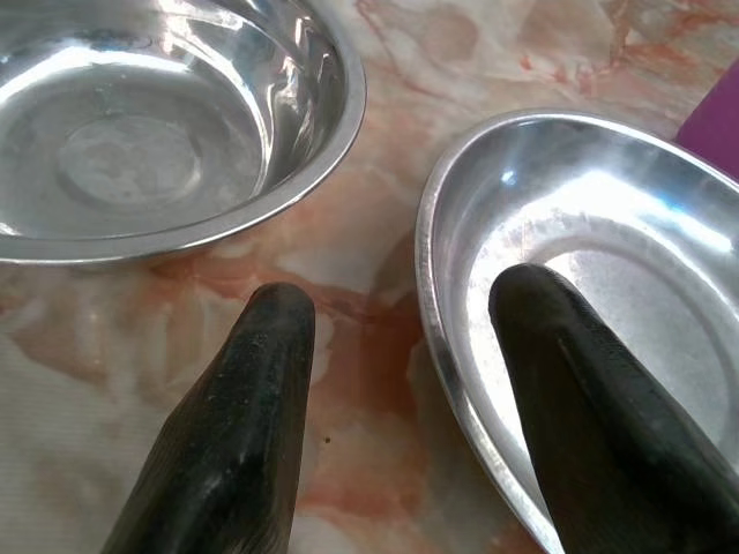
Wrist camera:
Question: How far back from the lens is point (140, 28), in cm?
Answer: Somewhere near 15.7 centimetres.

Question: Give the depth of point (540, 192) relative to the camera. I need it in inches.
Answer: I'd estimate 7.6 inches.

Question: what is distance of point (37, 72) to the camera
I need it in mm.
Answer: Approximately 146 millimetres.

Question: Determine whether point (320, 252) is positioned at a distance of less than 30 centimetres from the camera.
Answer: yes

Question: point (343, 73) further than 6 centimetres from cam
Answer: yes

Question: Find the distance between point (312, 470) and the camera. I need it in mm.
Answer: Roughly 127 millimetres.

